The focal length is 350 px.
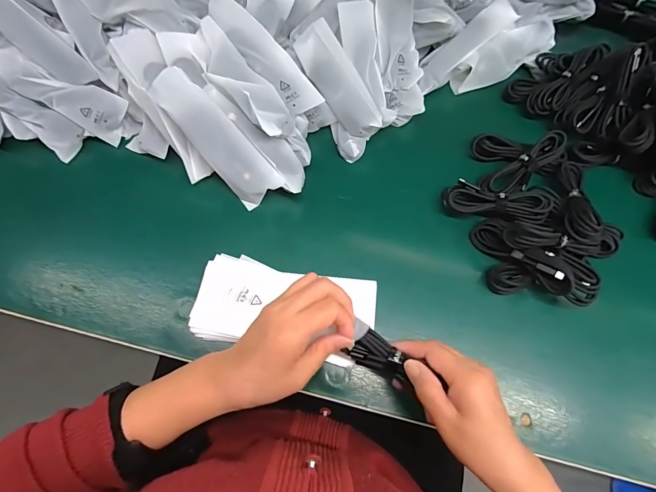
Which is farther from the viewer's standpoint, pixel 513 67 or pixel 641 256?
pixel 513 67

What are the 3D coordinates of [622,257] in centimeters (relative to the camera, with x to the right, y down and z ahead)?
(35.9, 1.4, 42.4)

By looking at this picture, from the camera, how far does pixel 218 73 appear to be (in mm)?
380

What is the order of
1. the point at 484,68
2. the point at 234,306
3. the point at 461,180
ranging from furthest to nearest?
the point at 484,68 > the point at 461,180 > the point at 234,306

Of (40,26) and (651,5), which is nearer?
(40,26)

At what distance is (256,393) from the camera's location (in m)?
0.275

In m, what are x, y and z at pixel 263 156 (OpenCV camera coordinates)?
(-0.071, -0.098, 0.388)

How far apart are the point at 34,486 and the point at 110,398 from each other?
6.6cm

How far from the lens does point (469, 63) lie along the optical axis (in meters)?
0.444

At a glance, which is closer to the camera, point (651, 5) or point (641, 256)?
point (641, 256)

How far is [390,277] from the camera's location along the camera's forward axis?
0.412 meters

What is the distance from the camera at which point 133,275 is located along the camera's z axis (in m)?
0.389

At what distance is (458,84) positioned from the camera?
467 millimetres

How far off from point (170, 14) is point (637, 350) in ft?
2.043

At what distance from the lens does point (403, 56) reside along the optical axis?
0.433 meters

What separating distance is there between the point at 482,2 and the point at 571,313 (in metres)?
0.402

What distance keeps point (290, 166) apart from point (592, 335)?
1.275 feet

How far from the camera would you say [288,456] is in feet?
0.810

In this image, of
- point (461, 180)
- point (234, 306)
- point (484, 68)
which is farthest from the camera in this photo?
point (484, 68)

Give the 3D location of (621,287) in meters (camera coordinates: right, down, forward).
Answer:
(0.351, 0.049, 0.417)

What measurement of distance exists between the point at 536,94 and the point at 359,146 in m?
0.238

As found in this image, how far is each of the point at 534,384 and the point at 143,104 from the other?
506 mm

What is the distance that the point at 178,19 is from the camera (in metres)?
0.376
